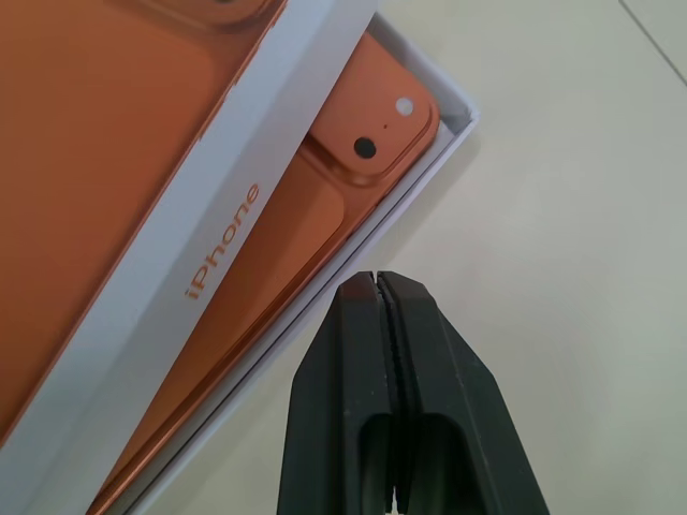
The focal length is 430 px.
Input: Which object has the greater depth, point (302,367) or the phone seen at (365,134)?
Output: It would be the phone seen at (365,134).
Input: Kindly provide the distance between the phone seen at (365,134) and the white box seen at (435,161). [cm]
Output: Best guess: 3.5 centimetres.
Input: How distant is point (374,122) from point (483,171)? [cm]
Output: The distance is about 5.6 centimetres.
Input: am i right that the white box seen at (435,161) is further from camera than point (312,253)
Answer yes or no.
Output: yes
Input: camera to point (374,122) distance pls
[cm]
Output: Maybe 14.2 centimetres.
